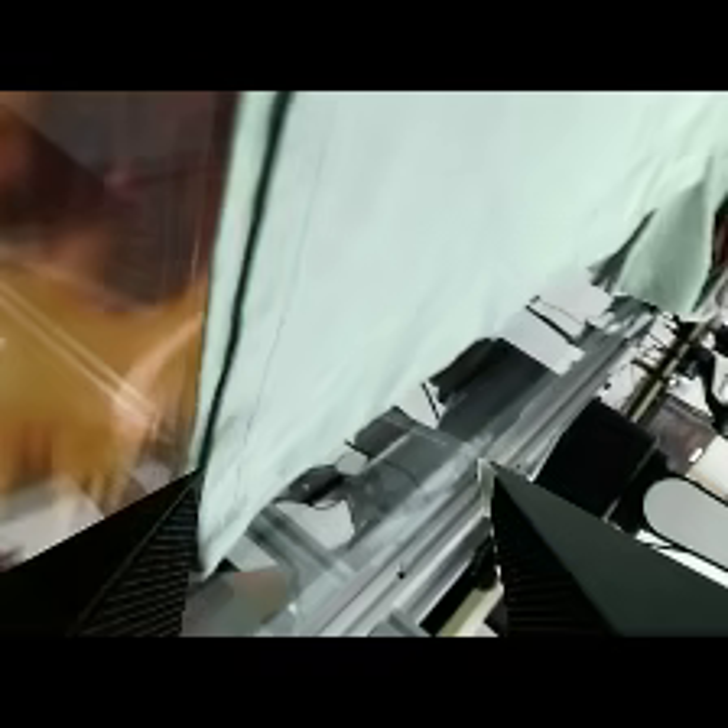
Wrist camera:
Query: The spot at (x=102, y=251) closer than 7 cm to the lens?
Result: no
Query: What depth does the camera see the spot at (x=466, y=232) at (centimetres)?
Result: roughly 22.0 cm
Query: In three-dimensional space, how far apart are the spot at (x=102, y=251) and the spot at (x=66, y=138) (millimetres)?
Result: roughly 19 mm
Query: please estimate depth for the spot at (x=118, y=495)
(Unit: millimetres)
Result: roughly 153 mm
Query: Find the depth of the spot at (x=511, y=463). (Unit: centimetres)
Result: roughly 61.0 cm
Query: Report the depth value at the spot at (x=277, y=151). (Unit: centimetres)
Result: roughly 12.6 cm
